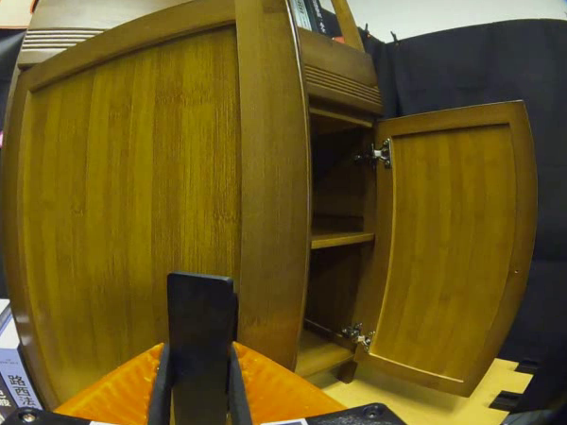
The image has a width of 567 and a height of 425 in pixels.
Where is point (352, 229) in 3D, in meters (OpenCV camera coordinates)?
(0.131, 0.035, 0.563)

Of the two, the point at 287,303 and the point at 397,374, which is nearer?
the point at 287,303

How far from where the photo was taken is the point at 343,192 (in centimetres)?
57.9

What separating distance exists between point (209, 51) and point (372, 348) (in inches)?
22.94

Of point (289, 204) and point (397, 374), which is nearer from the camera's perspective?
point (289, 204)

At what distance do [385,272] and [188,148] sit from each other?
444 millimetres

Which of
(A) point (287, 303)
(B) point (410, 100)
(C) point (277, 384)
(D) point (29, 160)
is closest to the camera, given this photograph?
(C) point (277, 384)

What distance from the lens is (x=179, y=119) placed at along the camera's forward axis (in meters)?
0.142

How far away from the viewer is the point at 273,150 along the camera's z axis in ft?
0.436

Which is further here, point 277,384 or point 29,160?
point 29,160

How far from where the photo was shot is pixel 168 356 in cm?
10.8

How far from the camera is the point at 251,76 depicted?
0.133 m

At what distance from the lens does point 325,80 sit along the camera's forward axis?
1.347 ft

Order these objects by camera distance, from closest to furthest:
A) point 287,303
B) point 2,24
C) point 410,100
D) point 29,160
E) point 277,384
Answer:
point 277,384 → point 287,303 → point 29,160 → point 2,24 → point 410,100

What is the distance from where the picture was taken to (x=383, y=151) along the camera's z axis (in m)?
0.484

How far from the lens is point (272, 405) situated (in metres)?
0.079

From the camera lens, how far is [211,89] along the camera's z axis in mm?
140

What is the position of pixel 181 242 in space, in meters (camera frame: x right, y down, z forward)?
(-0.050, 0.017, 0.143)

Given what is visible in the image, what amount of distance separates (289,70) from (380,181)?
404mm

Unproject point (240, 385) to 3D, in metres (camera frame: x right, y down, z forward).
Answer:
(-0.010, 0.070, 0.091)

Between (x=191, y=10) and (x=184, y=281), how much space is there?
0.554ft

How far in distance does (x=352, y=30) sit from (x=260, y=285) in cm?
61.3

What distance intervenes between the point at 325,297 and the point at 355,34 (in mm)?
622
